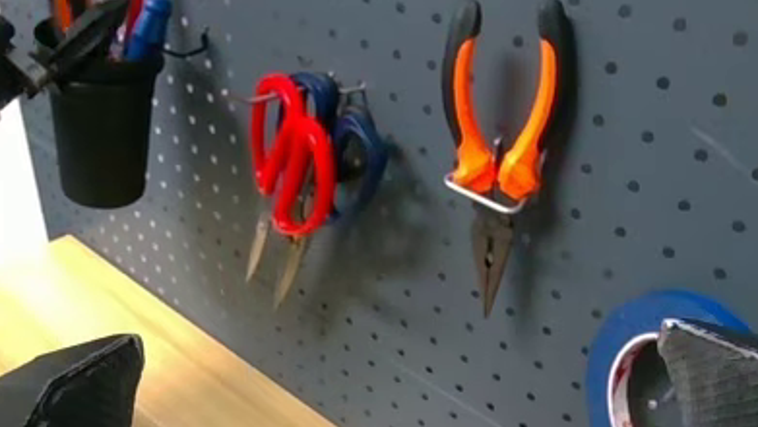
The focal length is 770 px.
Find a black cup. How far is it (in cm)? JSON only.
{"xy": [101, 107], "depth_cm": 48.9}
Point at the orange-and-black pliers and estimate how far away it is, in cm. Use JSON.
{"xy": [503, 185], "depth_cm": 37.1}
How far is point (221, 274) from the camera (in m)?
0.646
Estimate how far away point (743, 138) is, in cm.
31.2
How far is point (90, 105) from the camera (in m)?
0.487
